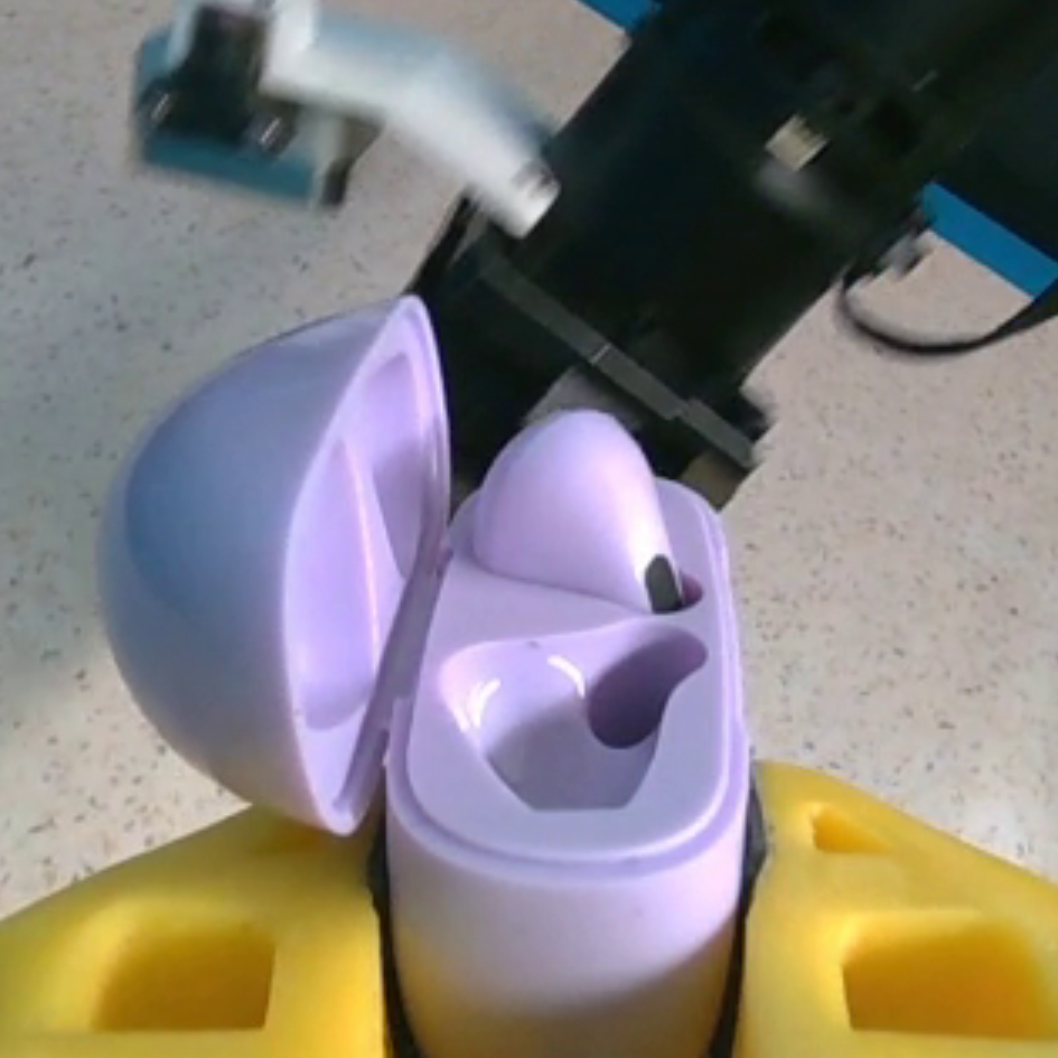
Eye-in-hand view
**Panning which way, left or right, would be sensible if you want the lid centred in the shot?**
left

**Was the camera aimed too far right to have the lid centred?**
yes

